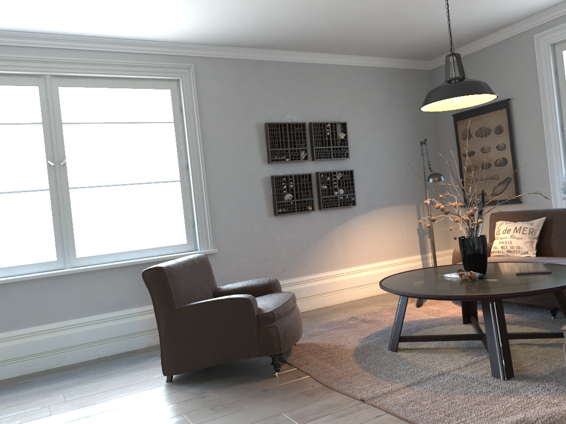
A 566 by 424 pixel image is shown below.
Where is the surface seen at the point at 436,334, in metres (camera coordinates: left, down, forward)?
(-1.16, 0.95, 3.70)

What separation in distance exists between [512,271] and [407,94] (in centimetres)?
325

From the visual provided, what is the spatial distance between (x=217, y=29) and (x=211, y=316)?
258cm

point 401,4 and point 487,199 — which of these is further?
point 487,199

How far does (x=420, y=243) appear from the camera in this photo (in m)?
5.99

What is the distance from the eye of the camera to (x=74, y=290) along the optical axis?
162 inches

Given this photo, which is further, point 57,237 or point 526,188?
point 526,188

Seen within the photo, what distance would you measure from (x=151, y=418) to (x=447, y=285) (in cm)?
194

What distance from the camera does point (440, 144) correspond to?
6199mm

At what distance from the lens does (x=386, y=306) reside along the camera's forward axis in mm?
4917

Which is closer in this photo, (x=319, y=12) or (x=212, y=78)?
(x=319, y=12)

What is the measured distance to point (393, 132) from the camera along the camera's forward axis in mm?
5884

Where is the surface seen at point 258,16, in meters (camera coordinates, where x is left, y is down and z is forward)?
(0.20, -1.64, 4.18)

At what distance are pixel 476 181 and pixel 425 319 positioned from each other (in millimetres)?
2285

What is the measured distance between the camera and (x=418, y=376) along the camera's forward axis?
2.89 meters

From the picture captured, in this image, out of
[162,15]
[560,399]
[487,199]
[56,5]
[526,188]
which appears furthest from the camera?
[487,199]

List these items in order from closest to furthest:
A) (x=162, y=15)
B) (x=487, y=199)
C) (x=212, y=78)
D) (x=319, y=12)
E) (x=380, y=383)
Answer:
(x=380, y=383) → (x=162, y=15) → (x=319, y=12) → (x=212, y=78) → (x=487, y=199)

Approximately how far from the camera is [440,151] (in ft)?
20.4

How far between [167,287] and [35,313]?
1462 mm

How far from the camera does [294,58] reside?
17.2ft

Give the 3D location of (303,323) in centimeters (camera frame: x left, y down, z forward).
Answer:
(-19, 107, 457)

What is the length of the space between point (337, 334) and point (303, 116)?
7.98 ft

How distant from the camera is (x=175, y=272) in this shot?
335 centimetres
